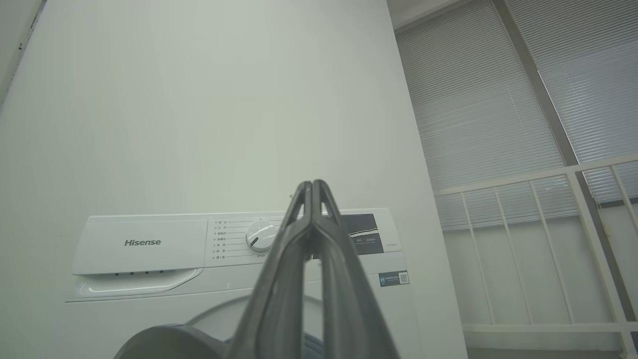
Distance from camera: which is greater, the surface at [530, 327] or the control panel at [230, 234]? The surface at [530, 327].
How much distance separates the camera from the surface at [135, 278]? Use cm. 39.1 cm.
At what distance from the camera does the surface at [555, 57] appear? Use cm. 172.0 cm.
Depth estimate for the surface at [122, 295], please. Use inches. 14.8 in.
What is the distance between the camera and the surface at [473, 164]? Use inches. 74.7 in.
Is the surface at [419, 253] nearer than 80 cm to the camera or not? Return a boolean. False
